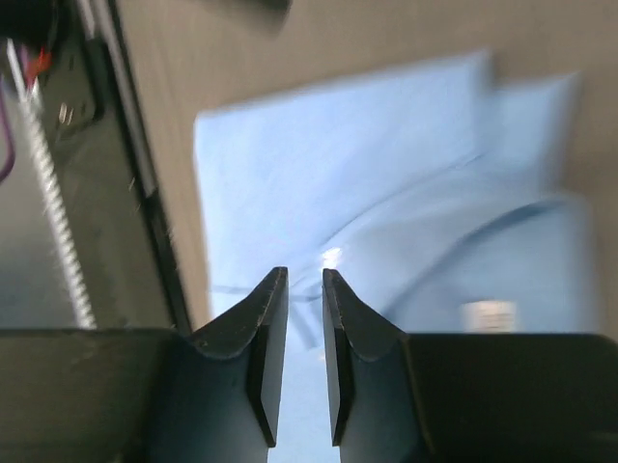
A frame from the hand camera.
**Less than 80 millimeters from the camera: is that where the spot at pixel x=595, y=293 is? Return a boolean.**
false

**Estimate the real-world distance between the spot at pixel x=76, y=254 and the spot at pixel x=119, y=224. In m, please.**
about 0.074 meters

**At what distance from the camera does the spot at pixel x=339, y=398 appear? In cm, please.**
about 7.5 centimeters

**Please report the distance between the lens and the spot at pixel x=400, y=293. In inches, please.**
about 9.2 inches

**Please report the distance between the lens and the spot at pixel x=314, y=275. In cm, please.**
about 25.1 centimeters

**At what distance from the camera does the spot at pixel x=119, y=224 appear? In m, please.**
about 0.337 meters

